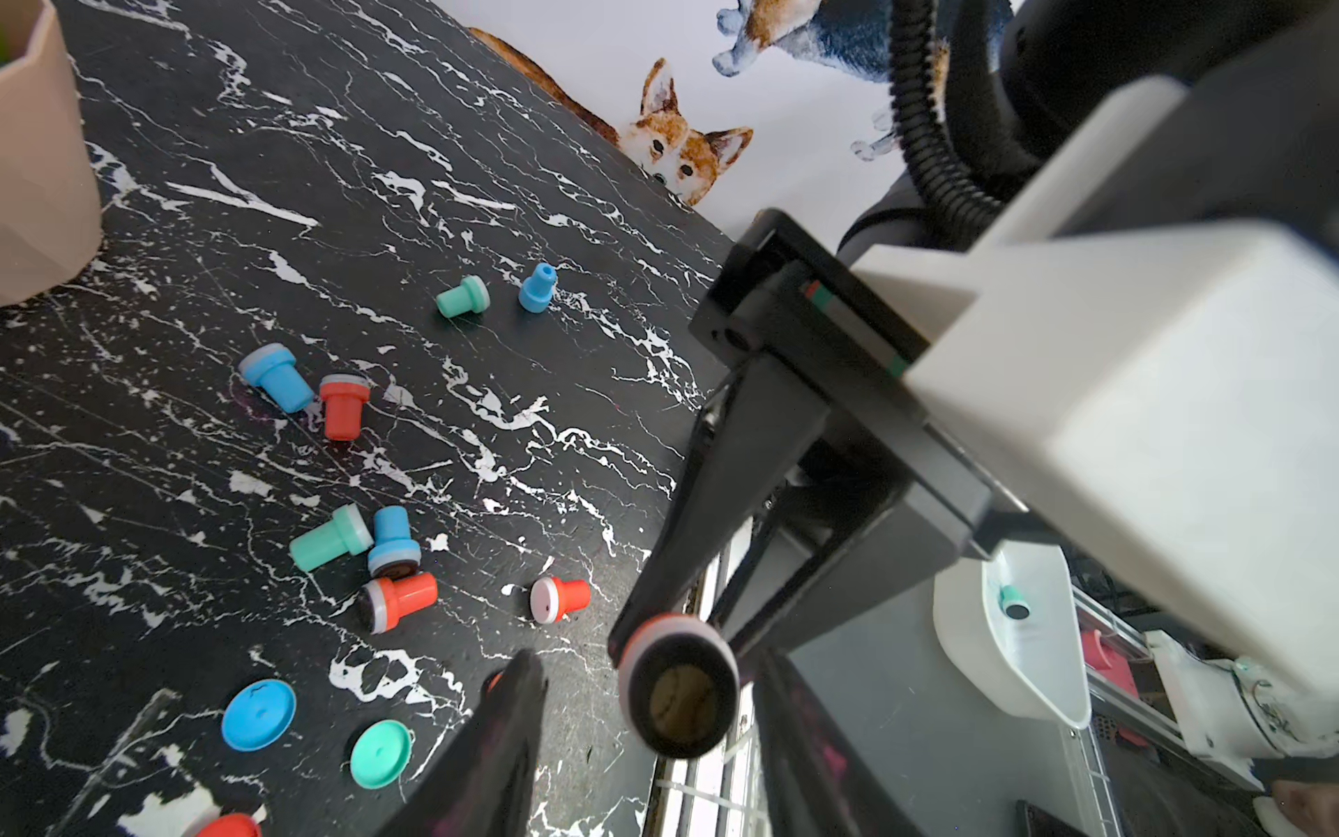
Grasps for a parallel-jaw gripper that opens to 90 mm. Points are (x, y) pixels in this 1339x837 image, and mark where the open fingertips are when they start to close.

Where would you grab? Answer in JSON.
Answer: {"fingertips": [[503, 605], [607, 610]]}

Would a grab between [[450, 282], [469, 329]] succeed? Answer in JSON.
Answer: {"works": true}

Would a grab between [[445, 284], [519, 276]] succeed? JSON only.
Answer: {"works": false, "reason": "slips"}

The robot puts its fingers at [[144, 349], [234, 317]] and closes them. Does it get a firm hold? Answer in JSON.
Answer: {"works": false, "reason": "misses"}

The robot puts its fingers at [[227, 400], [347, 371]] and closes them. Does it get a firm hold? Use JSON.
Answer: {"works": false, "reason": "blocked"}

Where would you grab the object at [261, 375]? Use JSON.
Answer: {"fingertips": [[242, 408], [314, 365]]}

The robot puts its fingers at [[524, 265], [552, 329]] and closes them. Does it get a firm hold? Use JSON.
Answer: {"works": true}

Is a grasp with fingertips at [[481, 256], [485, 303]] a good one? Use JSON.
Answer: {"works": false, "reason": "misses"}

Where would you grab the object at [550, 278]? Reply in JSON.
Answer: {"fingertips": [[494, 281], [573, 308]]}

